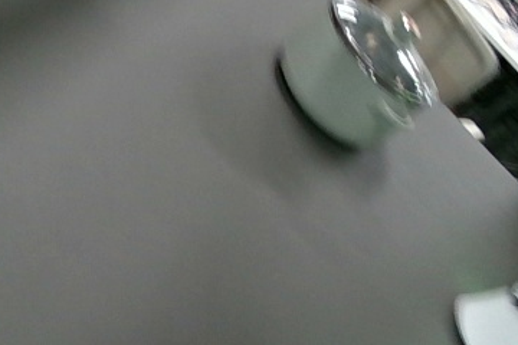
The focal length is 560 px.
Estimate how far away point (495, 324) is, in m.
0.86
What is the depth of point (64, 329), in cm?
48.5
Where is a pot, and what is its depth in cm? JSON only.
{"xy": [353, 68], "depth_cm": 83.6}
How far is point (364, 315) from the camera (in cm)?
74.2
